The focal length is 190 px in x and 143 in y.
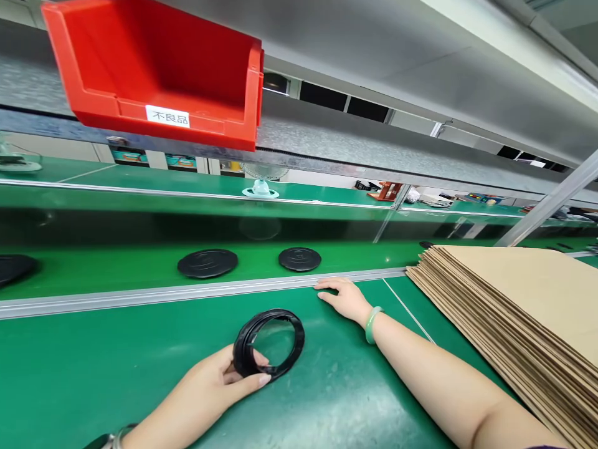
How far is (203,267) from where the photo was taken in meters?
0.51

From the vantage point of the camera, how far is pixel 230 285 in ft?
1.56

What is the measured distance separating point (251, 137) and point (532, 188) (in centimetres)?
88.5

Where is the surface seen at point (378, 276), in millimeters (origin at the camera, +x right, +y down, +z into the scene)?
(242, 211, 562)

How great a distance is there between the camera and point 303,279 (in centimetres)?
52.0

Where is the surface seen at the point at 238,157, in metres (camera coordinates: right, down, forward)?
(-0.080, -0.121, 0.291)

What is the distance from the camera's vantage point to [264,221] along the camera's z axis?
3.669 ft

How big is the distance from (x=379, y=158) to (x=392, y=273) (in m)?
0.45

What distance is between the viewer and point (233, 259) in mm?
533

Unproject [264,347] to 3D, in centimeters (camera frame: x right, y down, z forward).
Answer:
(-5.5, 27.7, 35.0)

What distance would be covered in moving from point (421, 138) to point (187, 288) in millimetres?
792

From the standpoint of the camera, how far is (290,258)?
0.55 metres

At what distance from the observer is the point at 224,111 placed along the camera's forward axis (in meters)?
0.35

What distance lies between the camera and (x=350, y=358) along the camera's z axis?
32.3 cm

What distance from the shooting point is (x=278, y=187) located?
9.566ft
